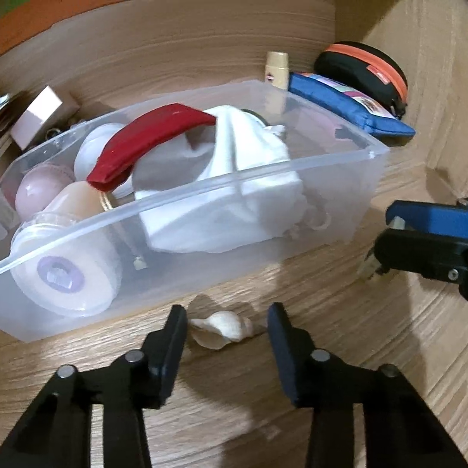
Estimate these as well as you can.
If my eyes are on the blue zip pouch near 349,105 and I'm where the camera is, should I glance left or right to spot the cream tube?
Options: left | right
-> left
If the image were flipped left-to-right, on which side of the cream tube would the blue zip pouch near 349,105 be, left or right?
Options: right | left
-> left
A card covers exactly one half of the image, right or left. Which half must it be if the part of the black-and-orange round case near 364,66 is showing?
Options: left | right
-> left
